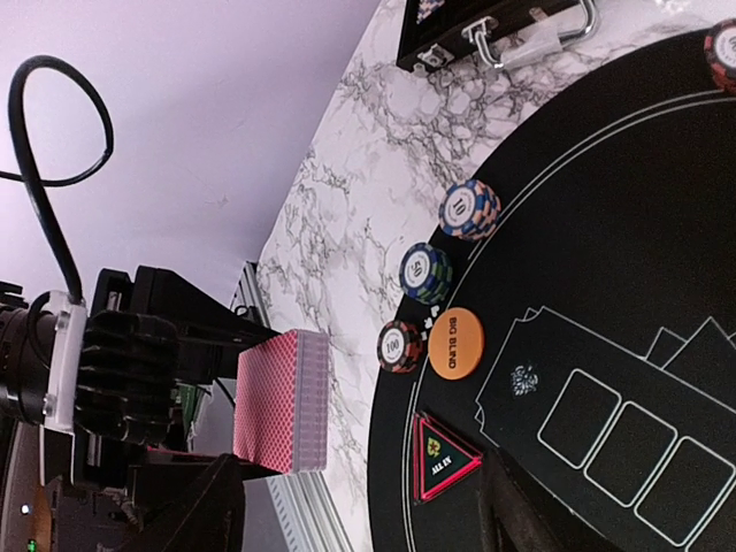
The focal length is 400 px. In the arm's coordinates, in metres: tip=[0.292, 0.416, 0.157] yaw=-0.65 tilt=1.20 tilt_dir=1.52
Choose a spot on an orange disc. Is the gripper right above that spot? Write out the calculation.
Orange disc: pixel (455, 338)
Going straight down, the gripper lands at: (590, 436)
Error right in the image ≈ -0.085 m
Error up in the image ≈ 0.074 m
Image right, in the arm's axes = (cos(yaw), sin(yaw)) = (cos(-0.65), sin(-0.65)) = (0.796, -0.605)
Image up, in the arm's axes = (-sin(yaw), cos(yaw)) = (0.605, 0.796)
Move = error right * image right + error up * image up = -0.085 * (0.796, -0.605) + 0.074 * (0.605, 0.796) = (-0.023, 0.110) m
Goal = tip + move = (0.292, 0.416) + (-0.023, 0.110) = (0.269, 0.526) m
Distance to move = sqrt((-0.023)^2 + 0.110^2) = 0.112 m
Lined up (within 0.02 m)? 0.112 >= 0.02, so no
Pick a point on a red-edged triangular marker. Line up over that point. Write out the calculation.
Red-edged triangular marker: pixel (445, 459)
Going straight down, the gripper lands at: (590, 436)
Error right in the image ≈ -0.101 m
Error up in the image ≈ -0.006 m
Image right, in the arm's axes = (cos(yaw), sin(yaw)) = (cos(-0.65), sin(-0.65)) = (0.796, -0.605)
Image up, in the arm's axes = (-sin(yaw), cos(yaw)) = (0.605, 0.796)
Move = error right * image right + error up * image up = -0.101 * (0.796, -0.605) + (-0.006) * (0.605, 0.796) = (-0.084, 0.056) m
Goal = tip + move = (0.292, 0.416) + (-0.084, 0.056) = (0.208, 0.472) m
Distance to move = sqrt((-0.084)^2 + 0.056^2) = 0.101 m
Lined up already (within 0.02 m)? 0.101 >= 0.02, so no
